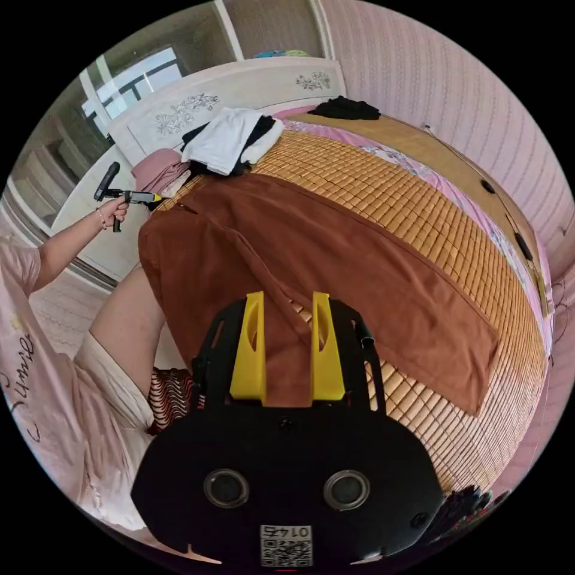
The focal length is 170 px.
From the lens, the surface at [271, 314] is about 12.4 in away.
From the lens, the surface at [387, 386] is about 9.7 in away.
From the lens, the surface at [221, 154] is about 16.0 in away.
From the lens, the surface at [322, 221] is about 15.4 in away.
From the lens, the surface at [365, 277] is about 12.8 in away.
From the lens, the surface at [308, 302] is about 12.5 in away.
